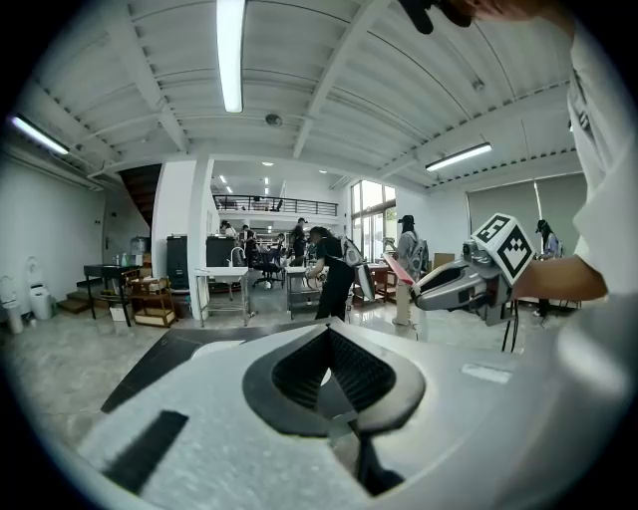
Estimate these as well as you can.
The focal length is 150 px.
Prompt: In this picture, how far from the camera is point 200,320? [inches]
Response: 66.3 inches

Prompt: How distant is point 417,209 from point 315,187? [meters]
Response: 3.345 meters

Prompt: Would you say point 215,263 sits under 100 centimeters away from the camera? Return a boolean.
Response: False

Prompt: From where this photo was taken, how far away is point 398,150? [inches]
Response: 89.2 inches

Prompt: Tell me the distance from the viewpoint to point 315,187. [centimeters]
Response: 485.1 centimeters

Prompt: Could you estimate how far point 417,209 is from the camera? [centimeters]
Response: 411.2 centimeters

